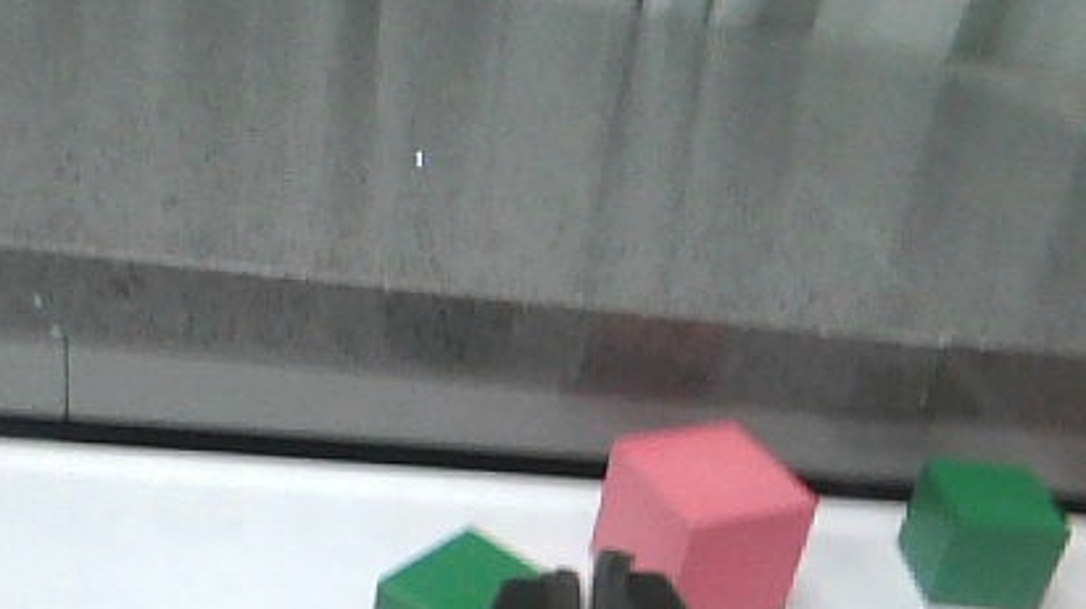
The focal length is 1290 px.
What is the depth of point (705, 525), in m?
0.483
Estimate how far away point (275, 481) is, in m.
0.559
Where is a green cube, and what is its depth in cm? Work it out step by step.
Location: (981, 539)
Edge pixels: (903, 527), (1066, 542)
Apparent size = sqrt((1066 - 903)**2 + (542 - 527)**2) = 164 px
Physical size ~ 6.9 cm
Depth = focal length * physical size / apparent size = 1290 * 6.9 / 164 = 54.3 cm
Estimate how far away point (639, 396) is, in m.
0.573
